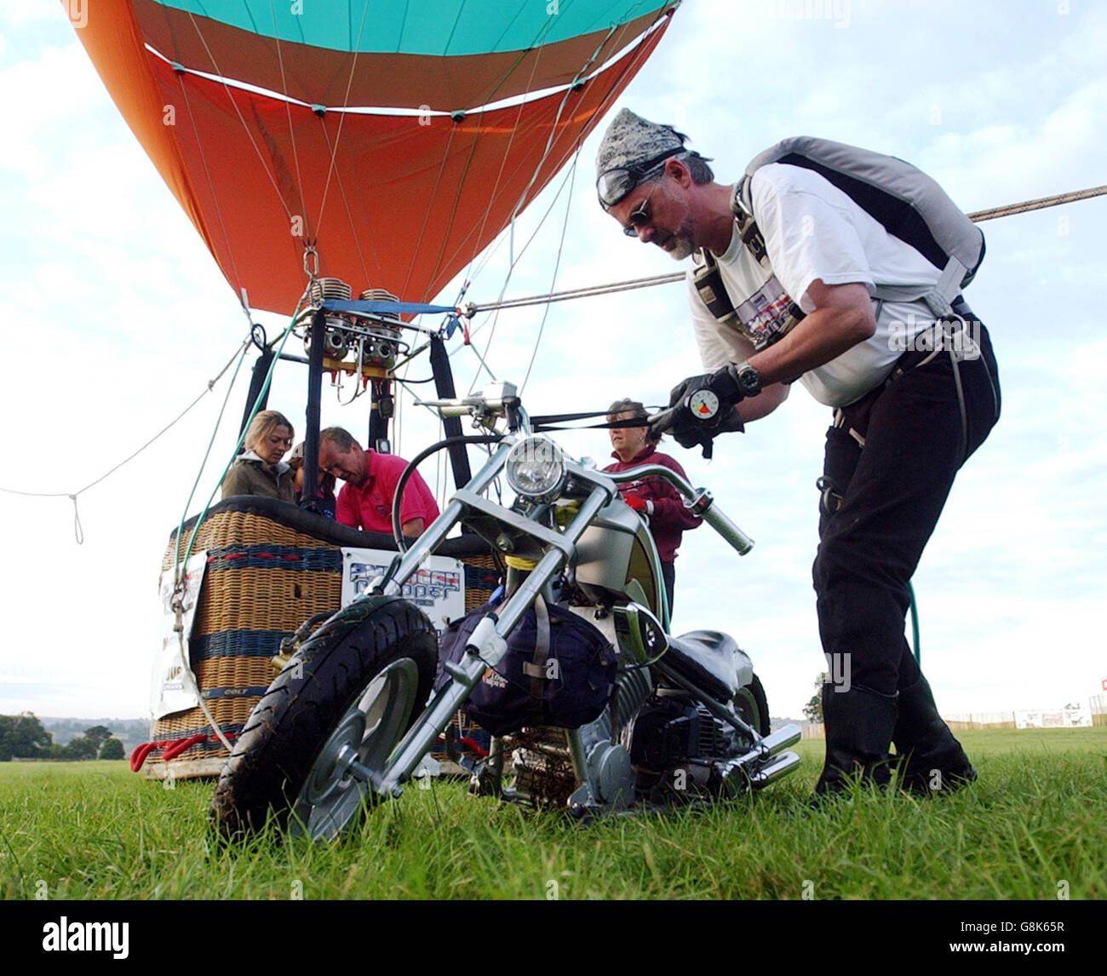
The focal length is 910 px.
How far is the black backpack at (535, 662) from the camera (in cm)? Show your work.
Edge pixels: (437, 669), (618, 668)
True size: about 34.0 cm
Apparent size = sqrt((618 - 437)^2 + (669 - 668)^2) = 181 px
Distance from the camera = focal length * true size / apparent size = 910 * 34.0 / 181 = 170.9 cm
